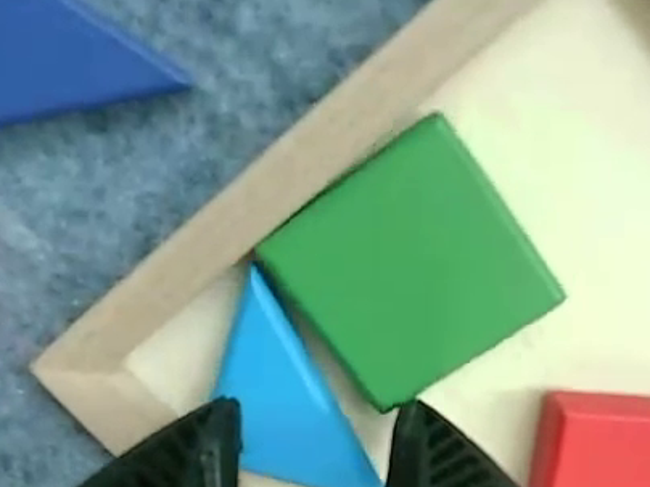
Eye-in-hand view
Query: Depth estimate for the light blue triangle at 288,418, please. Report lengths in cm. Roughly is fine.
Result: 12
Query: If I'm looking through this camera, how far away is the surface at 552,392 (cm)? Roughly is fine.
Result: 13
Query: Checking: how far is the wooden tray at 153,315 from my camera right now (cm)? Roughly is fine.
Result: 12
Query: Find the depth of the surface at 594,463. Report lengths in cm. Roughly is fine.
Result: 12
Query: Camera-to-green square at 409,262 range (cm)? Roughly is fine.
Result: 11
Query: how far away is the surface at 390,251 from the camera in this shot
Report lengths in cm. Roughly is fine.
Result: 11
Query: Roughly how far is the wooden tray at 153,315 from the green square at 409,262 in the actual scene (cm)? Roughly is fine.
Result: 4
